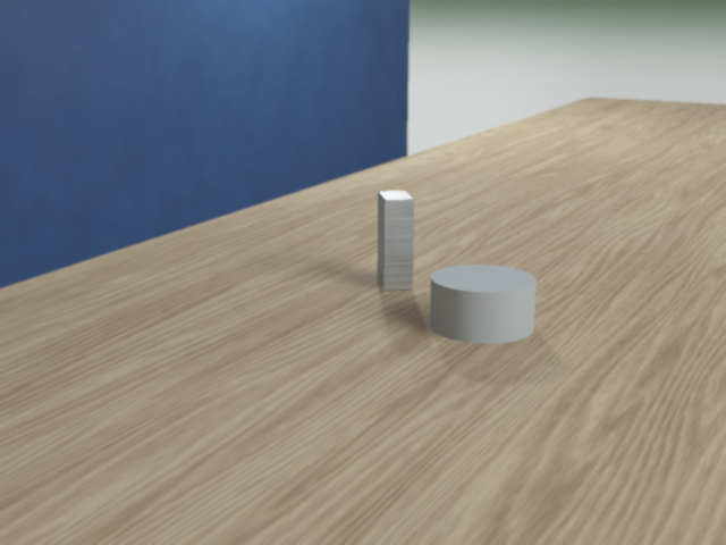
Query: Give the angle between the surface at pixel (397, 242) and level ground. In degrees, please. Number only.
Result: 90
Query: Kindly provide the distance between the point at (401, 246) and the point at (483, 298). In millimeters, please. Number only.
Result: 101
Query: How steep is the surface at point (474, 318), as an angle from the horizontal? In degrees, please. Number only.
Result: 90
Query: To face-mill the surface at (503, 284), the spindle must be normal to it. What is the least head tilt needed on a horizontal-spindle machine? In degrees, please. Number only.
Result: 90
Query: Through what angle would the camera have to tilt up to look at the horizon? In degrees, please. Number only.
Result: 15
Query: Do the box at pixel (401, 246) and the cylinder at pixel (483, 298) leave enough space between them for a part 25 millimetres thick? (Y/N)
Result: Y
